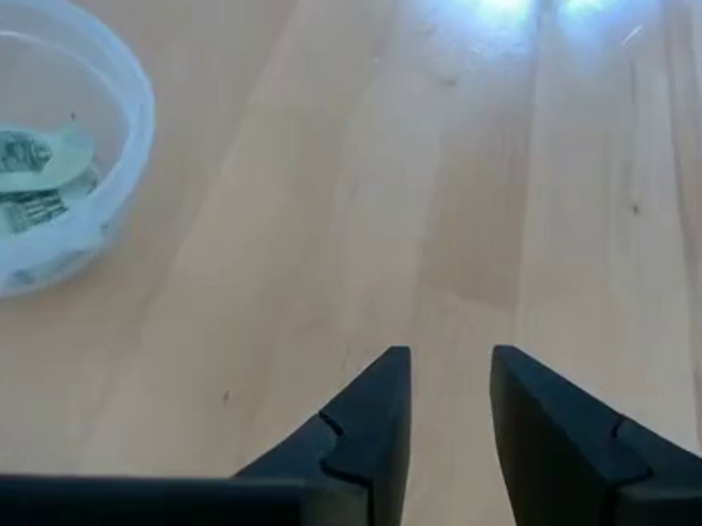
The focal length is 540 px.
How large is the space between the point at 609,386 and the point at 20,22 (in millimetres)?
266

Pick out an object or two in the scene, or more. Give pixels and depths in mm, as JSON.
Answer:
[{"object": "bench", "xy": [547, 121], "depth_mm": 309}]

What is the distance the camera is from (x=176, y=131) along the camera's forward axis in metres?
0.24

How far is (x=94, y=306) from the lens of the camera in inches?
7.66

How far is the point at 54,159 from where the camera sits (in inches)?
7.98

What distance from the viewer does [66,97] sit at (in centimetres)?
21.1

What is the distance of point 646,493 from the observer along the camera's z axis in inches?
2.03

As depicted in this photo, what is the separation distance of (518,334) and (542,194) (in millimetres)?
86

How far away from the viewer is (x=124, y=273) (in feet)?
0.67

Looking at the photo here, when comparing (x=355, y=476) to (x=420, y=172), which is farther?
(x=420, y=172)

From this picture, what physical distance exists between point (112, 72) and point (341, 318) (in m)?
0.12

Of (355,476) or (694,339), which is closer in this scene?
(355,476)

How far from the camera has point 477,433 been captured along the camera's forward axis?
205 mm

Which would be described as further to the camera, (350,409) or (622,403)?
(622,403)

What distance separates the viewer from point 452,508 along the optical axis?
0.621ft

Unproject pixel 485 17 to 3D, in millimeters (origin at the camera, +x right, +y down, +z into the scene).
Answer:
(86, -157, 343)

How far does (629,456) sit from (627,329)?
21.3cm

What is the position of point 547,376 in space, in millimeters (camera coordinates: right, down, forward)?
(32, 19, 87)
